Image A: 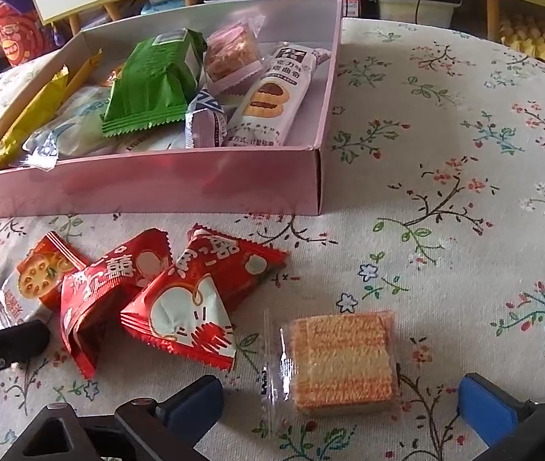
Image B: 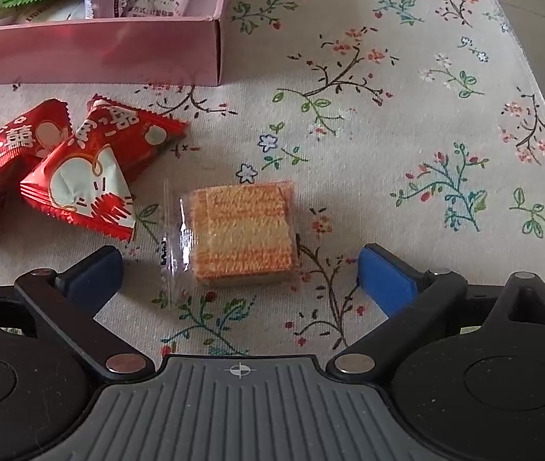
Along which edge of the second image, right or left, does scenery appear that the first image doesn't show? right
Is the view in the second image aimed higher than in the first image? no
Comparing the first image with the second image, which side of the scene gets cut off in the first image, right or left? right
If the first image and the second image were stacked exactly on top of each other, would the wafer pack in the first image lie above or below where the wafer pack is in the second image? below
